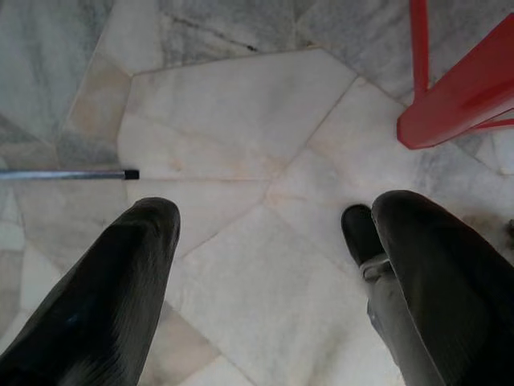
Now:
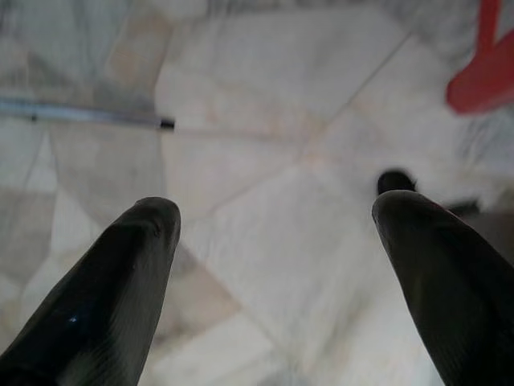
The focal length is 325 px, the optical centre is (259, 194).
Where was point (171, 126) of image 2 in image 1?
[136, 175]
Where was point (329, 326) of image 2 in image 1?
[308, 364]
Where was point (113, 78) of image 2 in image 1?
[76, 131]
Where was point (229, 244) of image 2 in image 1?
[202, 289]
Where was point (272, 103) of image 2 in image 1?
[233, 148]
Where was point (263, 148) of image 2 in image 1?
[227, 192]
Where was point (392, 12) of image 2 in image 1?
[338, 56]
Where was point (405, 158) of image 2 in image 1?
[365, 194]
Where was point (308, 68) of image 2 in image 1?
[265, 113]
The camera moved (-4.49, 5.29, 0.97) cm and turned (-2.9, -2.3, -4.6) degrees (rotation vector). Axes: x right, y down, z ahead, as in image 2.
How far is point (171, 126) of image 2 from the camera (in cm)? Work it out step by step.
Match in image 1: (136, 175)
Lens distortion: small
Corrected for the turn = (136, 175) rotated by (2.9, 2.3, 4.6) degrees = (153, 150)
Parallax in y = 150 - 126 = 24 px
Pixels from centre = 150 - 194 = -44 px
Depth = (focal length × move down - pixels from centre × move ahead) / parallax = (325 × 5.29 - (-44) × 0.97) / 24 = (1719.25 - (-42.68)) / 24 = 1761.93 / 24 = 73.4 cm
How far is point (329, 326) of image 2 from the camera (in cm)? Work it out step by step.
Match in image 1: (308, 364)
Lens distortion: small
Corrected for the turn = (308, 364) rotated by (2.9, 2.3, 4.6) degrees = (307, 348)
Parallax in x = 307 - 329 = -22 px
Pixels from centre = 307 - 259 = 48 px
Depth = (focal length × move right - pixels from centre × move ahead) / parallax = (325 × (-4.49) - 48 × 0.97) / (-22) = (-1459.25 - 46.56) / (-22) = -1505.81 / (-22) = 68.4 cm
